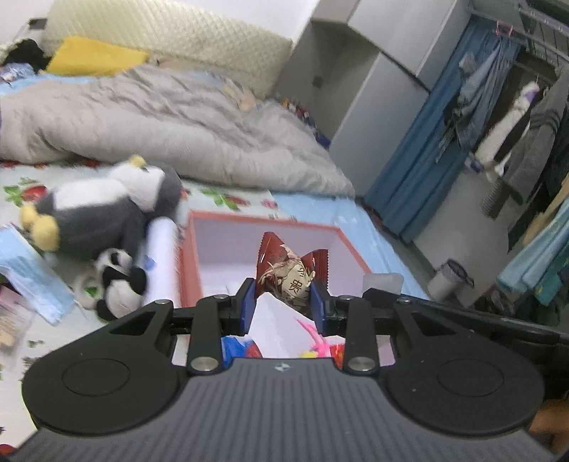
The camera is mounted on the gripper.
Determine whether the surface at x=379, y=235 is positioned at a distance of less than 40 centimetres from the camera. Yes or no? No
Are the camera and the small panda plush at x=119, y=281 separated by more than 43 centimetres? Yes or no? No
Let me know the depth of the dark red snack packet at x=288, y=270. About 15.2 centimetres
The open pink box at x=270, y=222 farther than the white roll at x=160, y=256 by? About 9.0 centimetres
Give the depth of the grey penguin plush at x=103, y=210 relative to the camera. About 32.5 centimetres
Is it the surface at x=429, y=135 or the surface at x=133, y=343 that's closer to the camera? The surface at x=133, y=343
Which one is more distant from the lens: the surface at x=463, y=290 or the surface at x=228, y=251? The surface at x=463, y=290
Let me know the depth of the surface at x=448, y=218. About 197.8 centimetres
